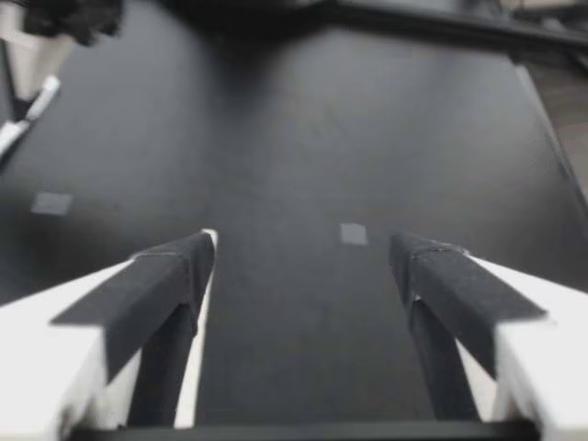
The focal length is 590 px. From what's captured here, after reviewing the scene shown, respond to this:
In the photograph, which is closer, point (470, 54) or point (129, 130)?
point (129, 130)

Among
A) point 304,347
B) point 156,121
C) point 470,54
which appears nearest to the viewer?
point 304,347

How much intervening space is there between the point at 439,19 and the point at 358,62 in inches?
5.58

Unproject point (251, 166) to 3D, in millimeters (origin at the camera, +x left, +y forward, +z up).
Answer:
(49, 469, 40)

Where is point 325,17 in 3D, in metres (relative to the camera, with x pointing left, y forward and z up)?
(-0.015, 0.655, 0.223)

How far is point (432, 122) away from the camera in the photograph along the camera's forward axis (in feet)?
1.81

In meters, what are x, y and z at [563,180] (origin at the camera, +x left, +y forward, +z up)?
(-0.227, 0.528, 0.033)

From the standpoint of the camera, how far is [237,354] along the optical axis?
35.3cm

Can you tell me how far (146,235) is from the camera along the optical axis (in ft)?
1.32

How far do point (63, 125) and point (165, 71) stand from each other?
4.49 inches

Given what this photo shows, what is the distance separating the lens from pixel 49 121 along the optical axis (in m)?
0.47

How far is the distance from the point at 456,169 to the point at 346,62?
0.17 m

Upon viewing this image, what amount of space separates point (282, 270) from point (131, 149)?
16.1cm

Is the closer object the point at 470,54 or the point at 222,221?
the point at 222,221

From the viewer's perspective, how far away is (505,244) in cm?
46.0

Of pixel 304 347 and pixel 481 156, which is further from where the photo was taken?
pixel 481 156

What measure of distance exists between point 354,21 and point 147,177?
1.107 feet

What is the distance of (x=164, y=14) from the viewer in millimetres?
606

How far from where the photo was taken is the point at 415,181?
49.1 cm

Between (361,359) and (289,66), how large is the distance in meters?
0.32

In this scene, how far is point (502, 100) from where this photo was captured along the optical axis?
60.0cm

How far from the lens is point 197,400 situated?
330 mm

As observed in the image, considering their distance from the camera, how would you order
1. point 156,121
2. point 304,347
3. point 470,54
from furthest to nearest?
point 470,54
point 156,121
point 304,347
